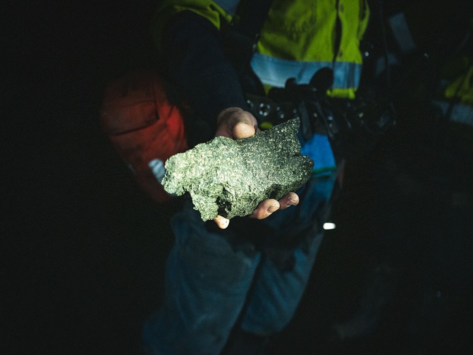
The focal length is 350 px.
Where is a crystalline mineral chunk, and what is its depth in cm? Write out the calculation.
Pixel: (239, 171)
Opposite edges: (165, 188), (308, 157)
Size in pixels = √((308 − 165)² + (188 − 157)²) = 146 px
True size ≈ 15.5 cm
Distance from the camera = focal length × true size / size in pixels = 350 × 15.5 / 146 = 37.2 cm
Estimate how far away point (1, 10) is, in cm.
47.2
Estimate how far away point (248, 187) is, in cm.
36.2
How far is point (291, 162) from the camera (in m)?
0.40
